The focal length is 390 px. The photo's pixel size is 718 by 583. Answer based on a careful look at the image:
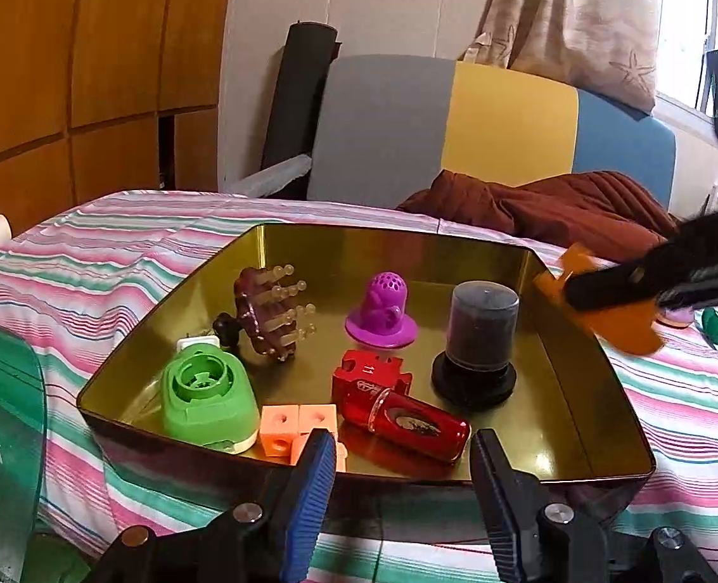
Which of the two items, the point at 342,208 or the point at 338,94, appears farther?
the point at 338,94

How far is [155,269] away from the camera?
1.239ft

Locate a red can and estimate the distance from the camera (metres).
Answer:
[411,424], 0.187 metres

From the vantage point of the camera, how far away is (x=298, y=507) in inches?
2.99

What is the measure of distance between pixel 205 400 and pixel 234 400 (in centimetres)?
1.4

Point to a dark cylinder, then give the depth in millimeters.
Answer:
(478, 341), 220 millimeters

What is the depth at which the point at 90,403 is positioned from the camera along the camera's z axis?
15.8 cm

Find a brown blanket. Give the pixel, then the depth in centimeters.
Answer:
(544,205), 57.0 centimeters

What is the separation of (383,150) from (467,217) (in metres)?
0.562

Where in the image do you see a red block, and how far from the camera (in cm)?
(370,374), 22.8 cm

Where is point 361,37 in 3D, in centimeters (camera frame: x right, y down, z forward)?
(-1.7, -89.2, 115.9)

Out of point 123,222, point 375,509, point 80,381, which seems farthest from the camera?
point 123,222

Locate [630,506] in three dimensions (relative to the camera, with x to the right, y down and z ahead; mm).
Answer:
(148, 116, 152)

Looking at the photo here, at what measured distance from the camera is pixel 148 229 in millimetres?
516

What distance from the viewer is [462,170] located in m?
1.020

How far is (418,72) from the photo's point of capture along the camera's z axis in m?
0.998

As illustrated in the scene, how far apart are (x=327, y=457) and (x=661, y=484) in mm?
205

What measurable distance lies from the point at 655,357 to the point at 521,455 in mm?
219

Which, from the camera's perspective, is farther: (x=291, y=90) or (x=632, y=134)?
(x=291, y=90)

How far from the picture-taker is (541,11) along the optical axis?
2.863 feet

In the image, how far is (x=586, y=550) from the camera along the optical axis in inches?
2.04

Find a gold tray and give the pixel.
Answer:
(576, 334)
